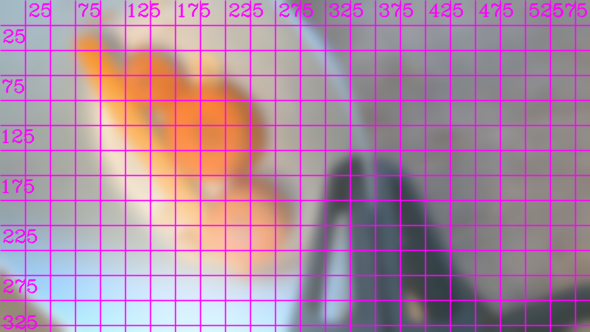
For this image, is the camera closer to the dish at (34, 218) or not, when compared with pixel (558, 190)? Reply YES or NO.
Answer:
YES
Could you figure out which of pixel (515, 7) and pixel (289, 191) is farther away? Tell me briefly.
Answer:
Farther: pixel (515, 7)
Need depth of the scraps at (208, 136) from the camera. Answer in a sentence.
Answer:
It's roughly 14.8 cm from the lens.
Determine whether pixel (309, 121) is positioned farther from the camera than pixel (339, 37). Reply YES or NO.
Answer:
NO
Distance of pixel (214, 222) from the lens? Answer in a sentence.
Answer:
I'd estimate 15.0 cm.
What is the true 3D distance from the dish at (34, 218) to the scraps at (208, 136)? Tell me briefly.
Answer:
About 6.0 cm, straight-line.
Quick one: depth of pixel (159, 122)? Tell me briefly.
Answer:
Around 15.8 cm.
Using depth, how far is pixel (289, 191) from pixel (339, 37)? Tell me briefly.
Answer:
About 58.5 cm, straight-line.
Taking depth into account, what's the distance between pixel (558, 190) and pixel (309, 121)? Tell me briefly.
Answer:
About 65.9 cm apart.
